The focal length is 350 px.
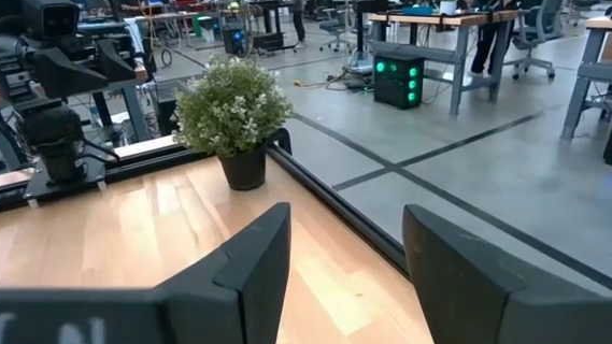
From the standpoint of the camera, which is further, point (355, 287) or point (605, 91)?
point (605, 91)

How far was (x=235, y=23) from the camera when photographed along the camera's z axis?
522.2 cm

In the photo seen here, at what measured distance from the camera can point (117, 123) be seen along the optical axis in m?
2.410

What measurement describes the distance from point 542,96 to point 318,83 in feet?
8.124

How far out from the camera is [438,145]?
265.9 centimetres

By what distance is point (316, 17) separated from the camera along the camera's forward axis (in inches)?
230.41

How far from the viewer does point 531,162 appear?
232.1cm

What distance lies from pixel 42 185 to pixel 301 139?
2.407m

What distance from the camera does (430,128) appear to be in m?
2.944

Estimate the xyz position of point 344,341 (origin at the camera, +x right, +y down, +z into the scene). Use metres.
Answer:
(0.038, 0.164, 0.337)

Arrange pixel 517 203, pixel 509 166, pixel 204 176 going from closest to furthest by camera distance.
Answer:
pixel 204 176, pixel 517 203, pixel 509 166

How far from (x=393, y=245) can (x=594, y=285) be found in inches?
58.69

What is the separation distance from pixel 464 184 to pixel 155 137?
197.0cm

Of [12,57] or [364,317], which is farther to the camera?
[12,57]

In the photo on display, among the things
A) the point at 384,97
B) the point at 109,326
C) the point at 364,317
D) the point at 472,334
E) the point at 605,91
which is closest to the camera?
the point at 109,326

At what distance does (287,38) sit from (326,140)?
358.2 centimetres

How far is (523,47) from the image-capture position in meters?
3.627

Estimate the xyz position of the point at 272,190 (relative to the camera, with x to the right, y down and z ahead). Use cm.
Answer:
(-5.7, 3.2, 60.2)

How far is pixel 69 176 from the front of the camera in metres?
0.640

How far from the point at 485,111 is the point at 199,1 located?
13.598 feet

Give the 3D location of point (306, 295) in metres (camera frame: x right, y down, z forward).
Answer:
(0.000, 0.138, 0.392)

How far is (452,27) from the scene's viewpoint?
3.036 metres

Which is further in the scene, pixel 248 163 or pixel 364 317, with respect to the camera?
pixel 248 163
